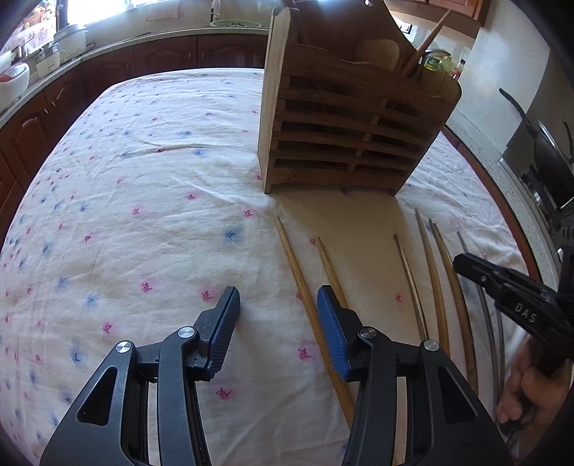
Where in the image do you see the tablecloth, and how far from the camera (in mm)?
(125, 200), 148 mm

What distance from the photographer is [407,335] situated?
0.126 metres

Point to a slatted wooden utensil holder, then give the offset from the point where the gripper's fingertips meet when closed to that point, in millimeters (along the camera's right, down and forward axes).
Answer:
(351,129), offset (53, -108, 5)

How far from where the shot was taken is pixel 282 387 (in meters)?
0.100

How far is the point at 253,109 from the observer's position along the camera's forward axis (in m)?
0.256

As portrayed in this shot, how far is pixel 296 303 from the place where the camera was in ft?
0.424

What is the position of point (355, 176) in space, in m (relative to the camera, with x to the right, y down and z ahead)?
(0.068, -0.050, 0.177)

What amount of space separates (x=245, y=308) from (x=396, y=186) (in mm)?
181

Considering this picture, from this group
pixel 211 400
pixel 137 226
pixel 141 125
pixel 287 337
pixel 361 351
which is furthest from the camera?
pixel 141 125

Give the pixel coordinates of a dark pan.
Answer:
(538,143)

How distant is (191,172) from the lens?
0.174 metres

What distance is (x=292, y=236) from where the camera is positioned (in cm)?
15.6

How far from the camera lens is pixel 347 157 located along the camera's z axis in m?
0.157

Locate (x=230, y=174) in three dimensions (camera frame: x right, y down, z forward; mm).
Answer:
(-39, -52, 180)

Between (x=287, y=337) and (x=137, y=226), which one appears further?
(x=137, y=226)

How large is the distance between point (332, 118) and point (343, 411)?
7.12 inches

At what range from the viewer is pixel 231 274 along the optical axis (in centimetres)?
13.3

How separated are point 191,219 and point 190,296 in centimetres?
5.7

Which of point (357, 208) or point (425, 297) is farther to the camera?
point (357, 208)
